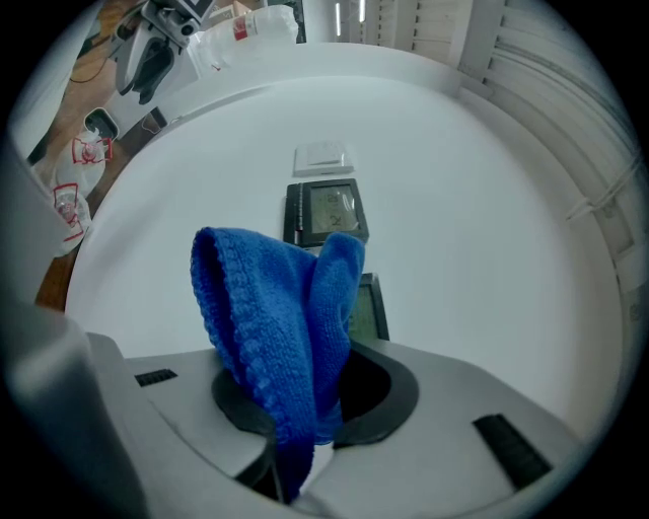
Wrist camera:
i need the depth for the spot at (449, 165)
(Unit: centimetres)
20.4cm.
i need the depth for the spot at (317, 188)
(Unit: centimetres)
17.1cm.
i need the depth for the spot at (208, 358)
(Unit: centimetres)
5.6cm.
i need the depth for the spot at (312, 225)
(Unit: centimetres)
15.0cm.
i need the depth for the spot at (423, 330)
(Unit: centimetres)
11.0cm.
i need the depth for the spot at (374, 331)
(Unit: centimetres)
10.5cm.
